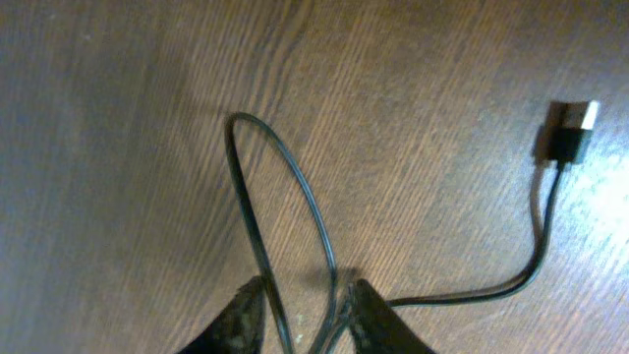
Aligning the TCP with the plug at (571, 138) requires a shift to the right.
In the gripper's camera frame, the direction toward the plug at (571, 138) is up.
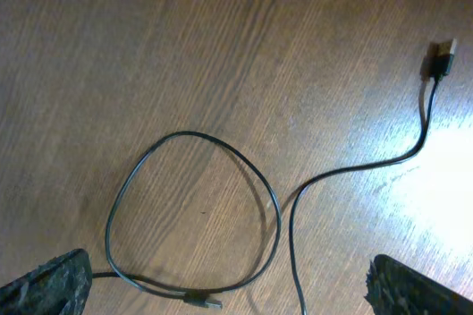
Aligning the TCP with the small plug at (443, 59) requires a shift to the right.
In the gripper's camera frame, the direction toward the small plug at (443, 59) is up.
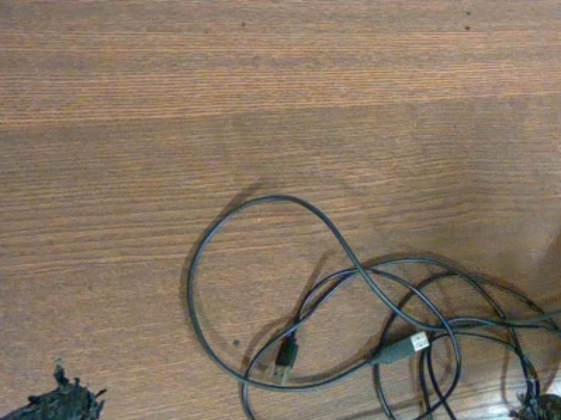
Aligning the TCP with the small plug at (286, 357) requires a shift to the left.
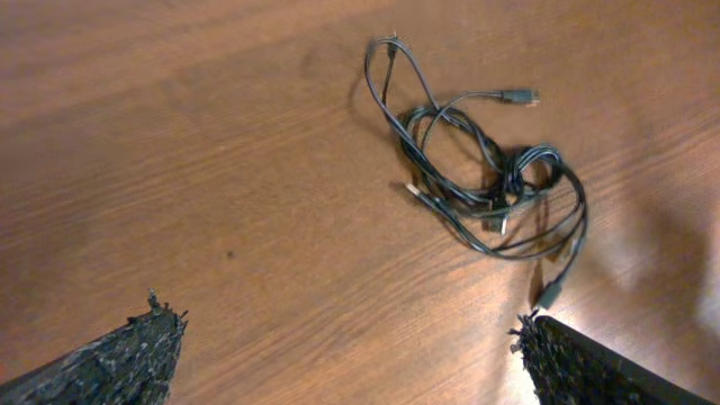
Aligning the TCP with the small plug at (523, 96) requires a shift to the right.
